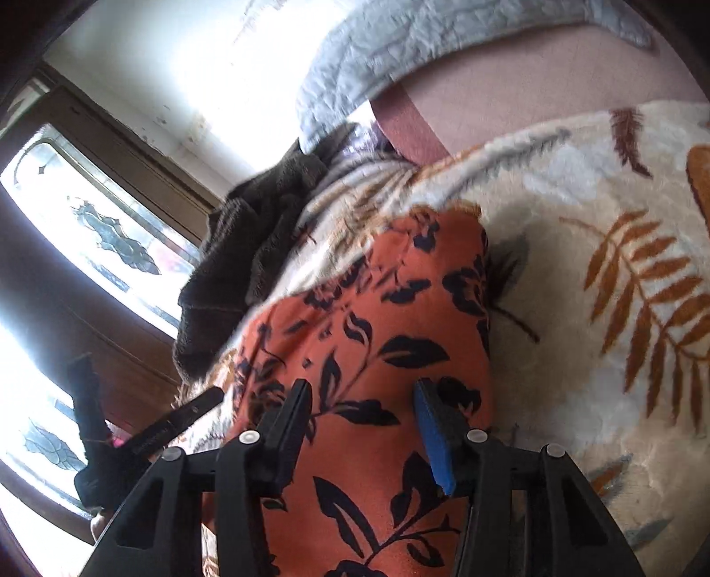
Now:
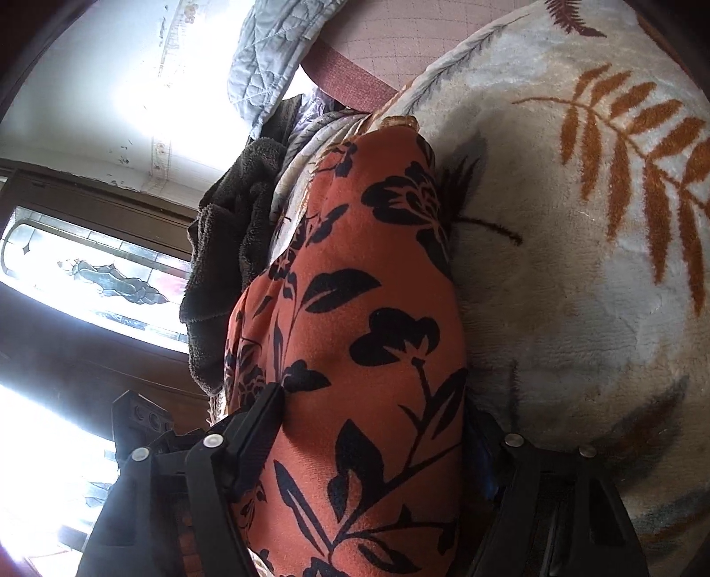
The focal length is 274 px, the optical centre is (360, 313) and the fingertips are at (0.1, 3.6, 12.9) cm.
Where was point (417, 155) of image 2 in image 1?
[480, 247]
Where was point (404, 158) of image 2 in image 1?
[472, 250]
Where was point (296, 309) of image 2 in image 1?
[370, 355]
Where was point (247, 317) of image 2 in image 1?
[274, 332]
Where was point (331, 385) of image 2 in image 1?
[401, 425]
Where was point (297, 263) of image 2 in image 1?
[366, 311]
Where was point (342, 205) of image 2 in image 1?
[424, 279]
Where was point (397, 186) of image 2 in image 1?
[468, 277]
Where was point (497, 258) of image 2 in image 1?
[517, 348]
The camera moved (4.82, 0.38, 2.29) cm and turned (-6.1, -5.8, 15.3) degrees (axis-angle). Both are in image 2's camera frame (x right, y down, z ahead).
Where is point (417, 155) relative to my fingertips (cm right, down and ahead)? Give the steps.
Same point in image 1: (480, 247)
Lens distortion: large, but it mostly cancels out here
With the camera's turn undone = (480, 247) rotated by (6.1, 5.8, -15.3) degrees = (492, 175)
Parallax in x = 492 - 417 = 75 px
Pixels from centre = 492 - 360 = 132 px
Depth = (focal length * move right - pixels from centre * move ahead) / parallax = (274 * 4.82 - 132 * 2.29) / 75 = (1320.68 - 302.28) / 75 = 1018.4 / 75 = 13.6 cm
Right of the camera ~ 3.3 cm
Down from the camera ~ -9.1 cm
From the fingertips = (right, down, depth) - fingertips = (3.3, -9.1, 13.6) - (0.1, 3.6, 12.9) = (3.2, -12.7, 0.7) cm
Between the fingers? no
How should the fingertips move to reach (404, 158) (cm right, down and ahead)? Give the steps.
Same point in image 1: (472, 250)
Lens distortion: large, but it mostly cancels out here
With the camera's turn undone = (472, 250) rotated by (6.1, 5.8, -15.3) degrees = (484, 181)
Parallax in x = 484 - 404 = 80 px
Pixels from centre = 484 - 360 = 124 px
Depth = (focal length * move right - pixels from centre * move ahead) / parallax = (274 * 4.82 - 124 * 2.29) / 80 = (1320.68 - 283.96) / 80 = 1036.72 / 80 = 13.0 cm
Right of the camera ~ 2.4 cm
Down from the camera ~ -8.4 cm
From the fingertips = (right, down, depth) - fingertips = (2.4, -8.4, 13.0) - (0.1, 3.6, 12.9) = (2.3, -12.0, 0.1) cm
Between the fingers? no
